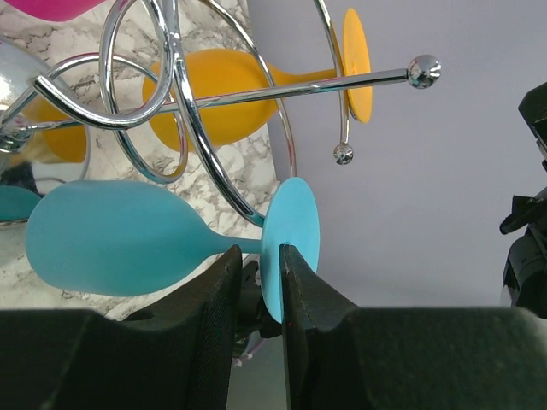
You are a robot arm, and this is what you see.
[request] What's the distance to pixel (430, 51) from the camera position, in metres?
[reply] Around 0.572 metres.
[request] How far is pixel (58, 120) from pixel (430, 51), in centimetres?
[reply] Around 57.7 centimetres.
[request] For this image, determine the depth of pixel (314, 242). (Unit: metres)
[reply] Around 0.201 metres.
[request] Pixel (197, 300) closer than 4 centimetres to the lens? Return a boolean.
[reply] False
